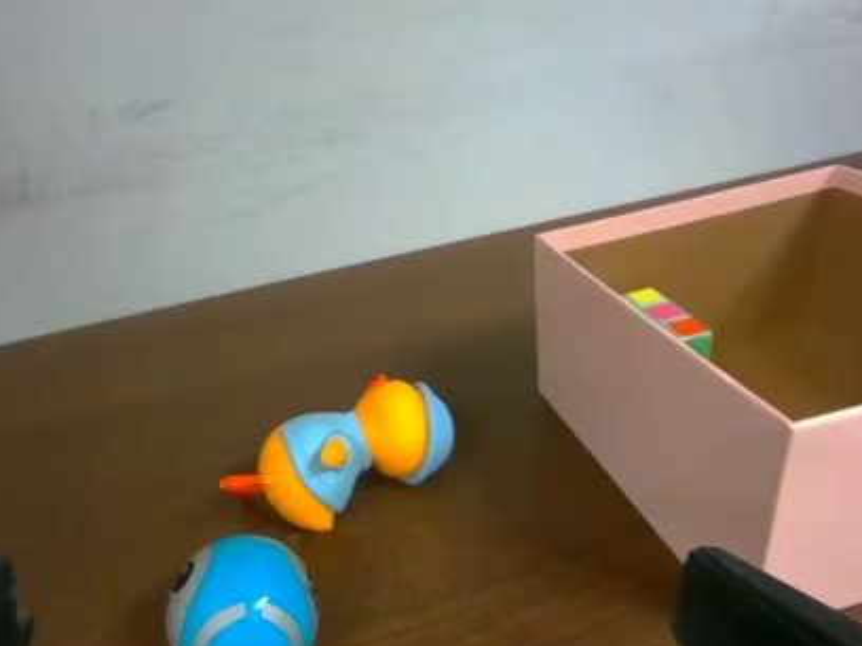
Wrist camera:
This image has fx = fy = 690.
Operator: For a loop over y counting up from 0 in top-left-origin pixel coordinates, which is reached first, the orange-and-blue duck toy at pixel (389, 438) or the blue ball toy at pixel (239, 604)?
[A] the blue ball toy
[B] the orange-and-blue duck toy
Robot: [B]
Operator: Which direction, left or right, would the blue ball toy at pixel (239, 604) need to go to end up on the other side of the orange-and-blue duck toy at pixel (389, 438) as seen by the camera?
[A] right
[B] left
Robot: [A]
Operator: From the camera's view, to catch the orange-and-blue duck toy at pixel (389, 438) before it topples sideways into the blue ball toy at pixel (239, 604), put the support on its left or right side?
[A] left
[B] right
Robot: [A]
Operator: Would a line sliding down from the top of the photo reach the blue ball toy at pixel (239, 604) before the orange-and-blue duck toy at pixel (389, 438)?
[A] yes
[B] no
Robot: [B]
